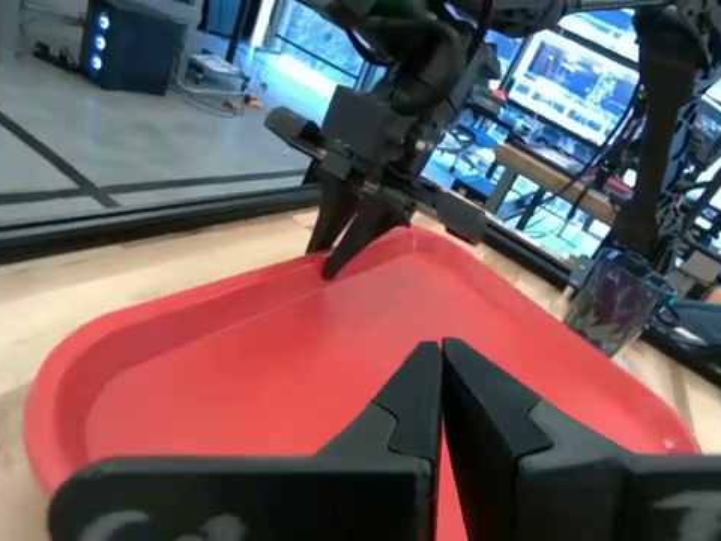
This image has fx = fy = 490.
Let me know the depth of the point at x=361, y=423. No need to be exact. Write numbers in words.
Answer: Seven centimetres.
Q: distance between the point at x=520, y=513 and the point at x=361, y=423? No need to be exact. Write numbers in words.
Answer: Two centimetres.
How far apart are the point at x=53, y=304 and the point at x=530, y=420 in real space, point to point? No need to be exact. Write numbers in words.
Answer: Thirty-two centimetres.
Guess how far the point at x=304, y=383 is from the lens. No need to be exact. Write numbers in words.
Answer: Thirty-two centimetres.
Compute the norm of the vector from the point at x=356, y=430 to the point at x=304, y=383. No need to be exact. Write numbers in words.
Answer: Twenty-six centimetres.
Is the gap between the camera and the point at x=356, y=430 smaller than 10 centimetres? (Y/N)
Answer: Y.
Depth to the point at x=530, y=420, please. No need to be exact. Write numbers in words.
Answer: Seven centimetres.
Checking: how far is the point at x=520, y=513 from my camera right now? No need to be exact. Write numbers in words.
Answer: Six centimetres.
